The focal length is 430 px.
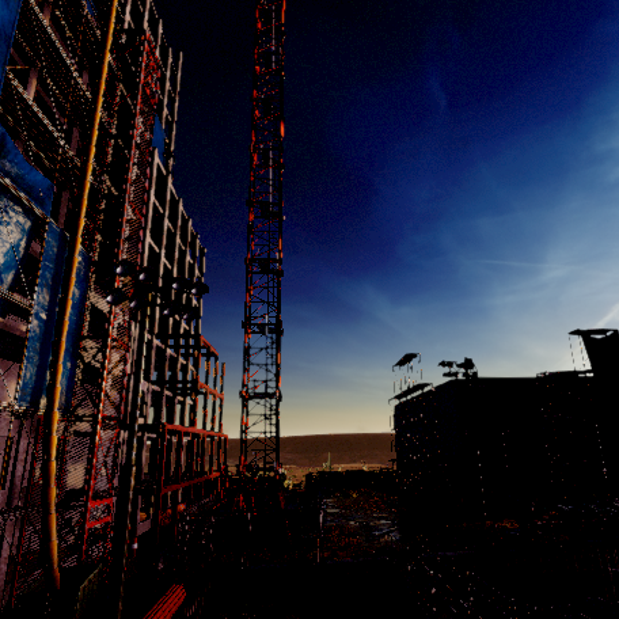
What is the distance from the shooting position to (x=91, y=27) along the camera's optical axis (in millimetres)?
24992

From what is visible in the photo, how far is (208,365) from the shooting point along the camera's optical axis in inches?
1671

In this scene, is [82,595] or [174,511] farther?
[174,511]

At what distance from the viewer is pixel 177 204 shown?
4728cm

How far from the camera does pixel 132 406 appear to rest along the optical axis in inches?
513

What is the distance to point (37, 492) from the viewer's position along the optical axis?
21.1 m

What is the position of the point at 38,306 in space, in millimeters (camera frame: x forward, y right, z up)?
(19347, -11081, 86)

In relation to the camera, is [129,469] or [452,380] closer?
[129,469]

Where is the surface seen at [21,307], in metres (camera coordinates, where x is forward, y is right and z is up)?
(19.00, -11.55, 0.03)

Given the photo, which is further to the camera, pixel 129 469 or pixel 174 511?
pixel 174 511

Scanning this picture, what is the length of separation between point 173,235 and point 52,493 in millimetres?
31842

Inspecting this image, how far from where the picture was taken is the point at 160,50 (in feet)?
193

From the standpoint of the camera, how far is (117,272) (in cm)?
1282

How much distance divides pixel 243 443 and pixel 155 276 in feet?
65.3

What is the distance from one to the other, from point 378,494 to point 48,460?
139ft

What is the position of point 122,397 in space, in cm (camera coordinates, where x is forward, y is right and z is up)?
(2492, -1005, -486)

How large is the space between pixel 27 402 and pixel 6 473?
4333 mm

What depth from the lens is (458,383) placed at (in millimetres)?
38927

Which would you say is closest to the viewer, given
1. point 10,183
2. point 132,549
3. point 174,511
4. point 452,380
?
point 10,183

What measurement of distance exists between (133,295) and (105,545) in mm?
16243

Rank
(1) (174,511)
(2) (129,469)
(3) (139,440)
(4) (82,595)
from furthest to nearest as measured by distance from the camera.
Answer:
(3) (139,440) → (1) (174,511) → (4) (82,595) → (2) (129,469)

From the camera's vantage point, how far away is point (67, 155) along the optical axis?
21.8 metres

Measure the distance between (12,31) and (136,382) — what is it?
1480 centimetres
